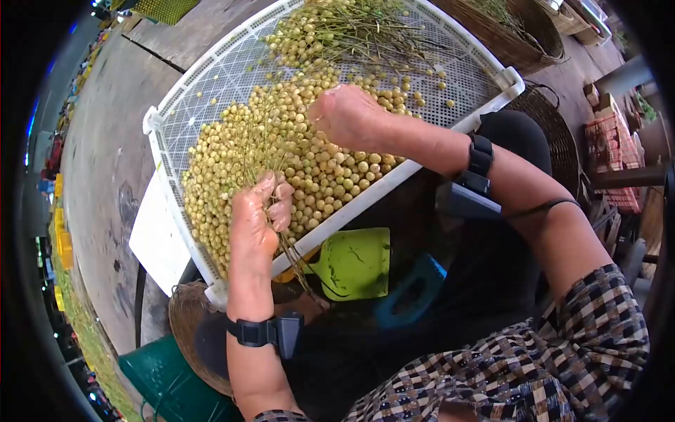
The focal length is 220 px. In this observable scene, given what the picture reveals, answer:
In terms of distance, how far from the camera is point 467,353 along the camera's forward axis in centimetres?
17.7

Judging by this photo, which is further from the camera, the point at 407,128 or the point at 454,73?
the point at 454,73

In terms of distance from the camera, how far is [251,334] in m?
0.213

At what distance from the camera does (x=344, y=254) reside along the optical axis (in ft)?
2.297

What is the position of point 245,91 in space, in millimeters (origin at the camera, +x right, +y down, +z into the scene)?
(-243, -279, 395)

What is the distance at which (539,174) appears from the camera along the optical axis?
0.170 meters

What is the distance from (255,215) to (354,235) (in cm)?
48.1

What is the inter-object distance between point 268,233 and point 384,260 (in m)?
0.500

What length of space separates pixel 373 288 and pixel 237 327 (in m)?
0.525

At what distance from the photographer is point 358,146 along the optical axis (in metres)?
0.223

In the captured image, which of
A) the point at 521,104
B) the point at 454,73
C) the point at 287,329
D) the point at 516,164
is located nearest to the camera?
the point at 516,164

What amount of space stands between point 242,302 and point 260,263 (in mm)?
55

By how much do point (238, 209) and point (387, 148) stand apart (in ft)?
0.591

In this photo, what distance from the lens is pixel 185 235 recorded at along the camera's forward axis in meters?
0.362

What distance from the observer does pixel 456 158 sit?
0.195 meters

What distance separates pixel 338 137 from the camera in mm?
231

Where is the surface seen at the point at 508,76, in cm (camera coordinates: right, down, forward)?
(34.0, -29.8, 30.6)

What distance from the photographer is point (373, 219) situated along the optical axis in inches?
26.45

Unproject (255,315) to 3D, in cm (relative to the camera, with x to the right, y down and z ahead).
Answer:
(-11.9, 12.6, 22.7)

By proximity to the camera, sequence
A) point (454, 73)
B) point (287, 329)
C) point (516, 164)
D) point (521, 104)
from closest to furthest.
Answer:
point (516, 164) → point (287, 329) → point (454, 73) → point (521, 104)

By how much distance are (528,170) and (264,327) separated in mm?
363

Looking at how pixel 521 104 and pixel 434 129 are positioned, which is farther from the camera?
pixel 521 104
